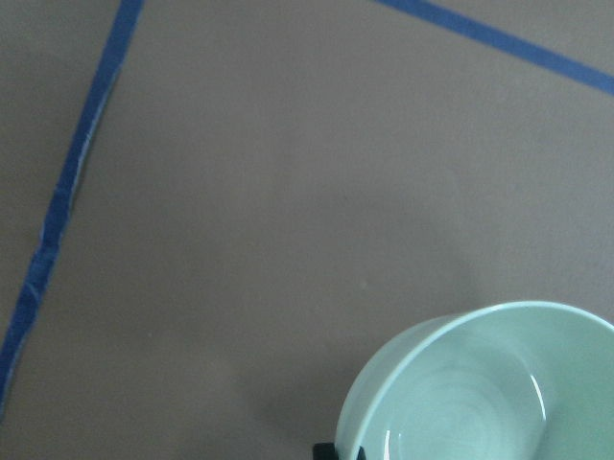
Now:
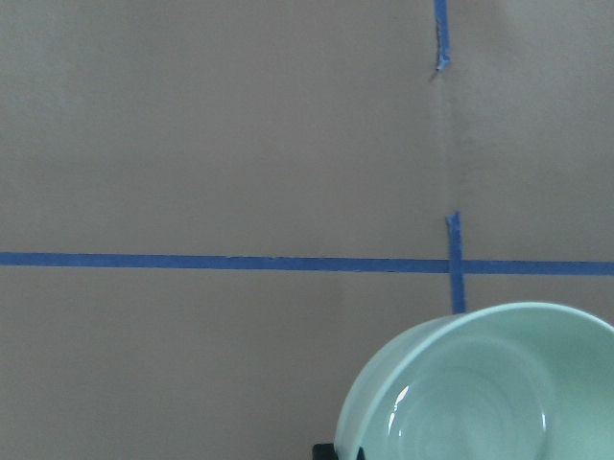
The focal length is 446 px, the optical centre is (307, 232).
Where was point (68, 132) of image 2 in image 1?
out of view
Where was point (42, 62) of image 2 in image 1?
out of view
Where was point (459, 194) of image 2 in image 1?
out of view
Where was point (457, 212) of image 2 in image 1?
out of view
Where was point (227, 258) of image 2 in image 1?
out of view
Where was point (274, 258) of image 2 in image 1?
out of view
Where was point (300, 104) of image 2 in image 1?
out of view
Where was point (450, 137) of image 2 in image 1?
out of view
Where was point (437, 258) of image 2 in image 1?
out of view
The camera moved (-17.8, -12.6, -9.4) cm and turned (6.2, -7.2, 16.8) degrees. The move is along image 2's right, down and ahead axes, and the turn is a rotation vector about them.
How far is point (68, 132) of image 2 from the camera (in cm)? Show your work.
Same point in image 1: out of view, so can't triangulate
Depth by eye ≈ 35.2 cm
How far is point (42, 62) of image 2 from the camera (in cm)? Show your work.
Same point in image 1: out of view, so can't triangulate
Depth by eye ≈ 36.3 cm
